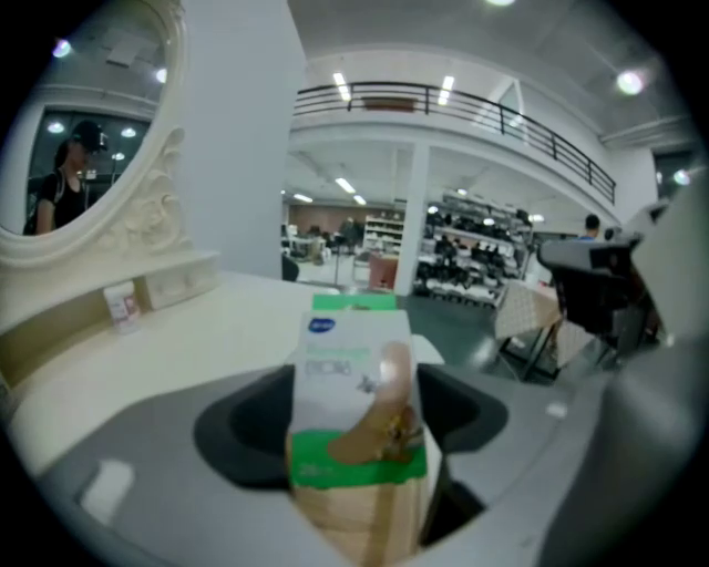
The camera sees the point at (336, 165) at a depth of eleven feet.
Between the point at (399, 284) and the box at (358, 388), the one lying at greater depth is the point at (399, 284).
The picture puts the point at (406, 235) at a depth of eight feet.
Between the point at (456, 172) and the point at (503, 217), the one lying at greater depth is the point at (456, 172).
